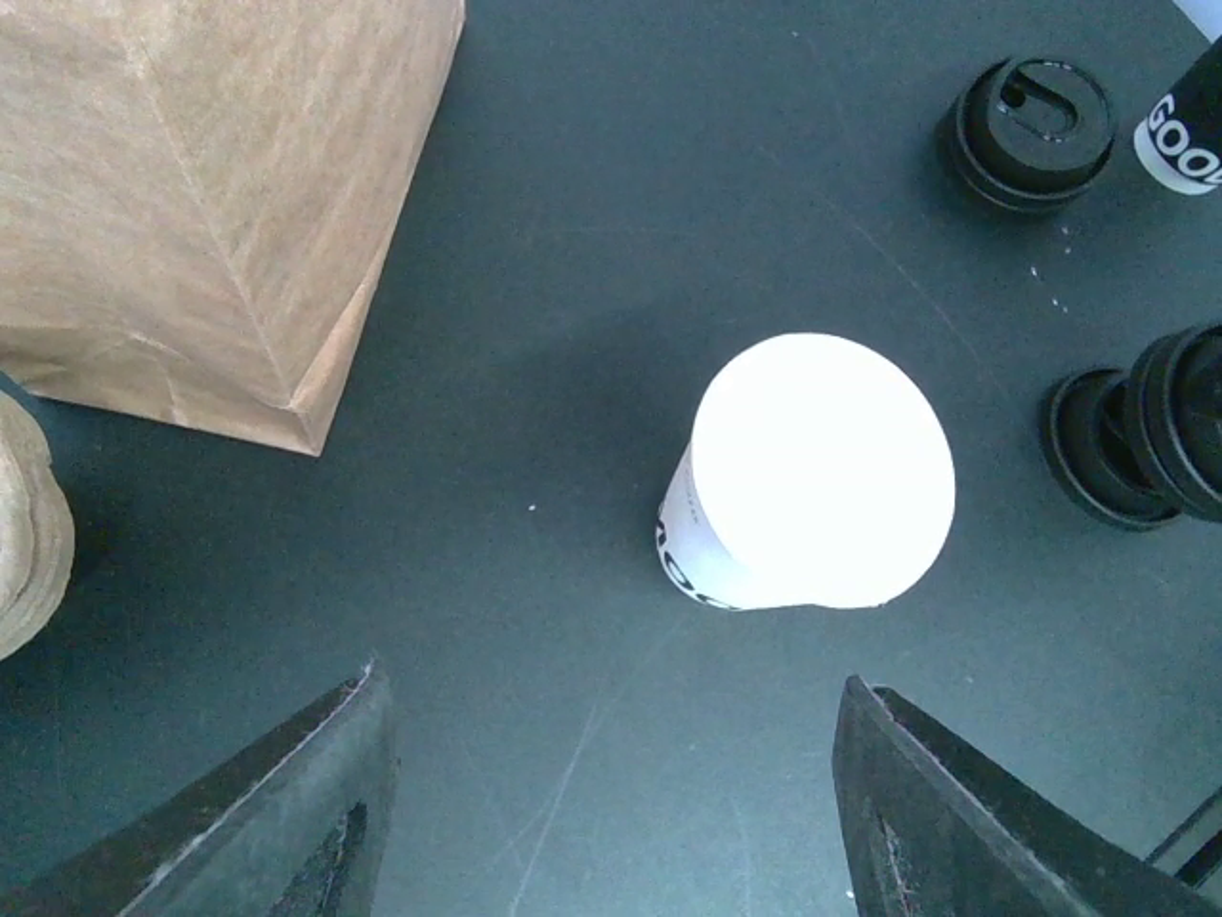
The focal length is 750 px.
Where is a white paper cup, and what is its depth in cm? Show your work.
Location: (812, 488)
Edges: (805, 335), (805, 602)
Apparent size = 602 - 335 = 267 px
Real size ≈ 8.6 cm
Distance = focal length × real size / apparent size = 750 × 8.6 / 267 = 24.2 cm
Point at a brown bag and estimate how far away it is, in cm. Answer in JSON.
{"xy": [210, 157], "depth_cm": 15.6}
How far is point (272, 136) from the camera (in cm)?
17.5
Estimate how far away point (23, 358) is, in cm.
27.3
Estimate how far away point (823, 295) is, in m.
0.388
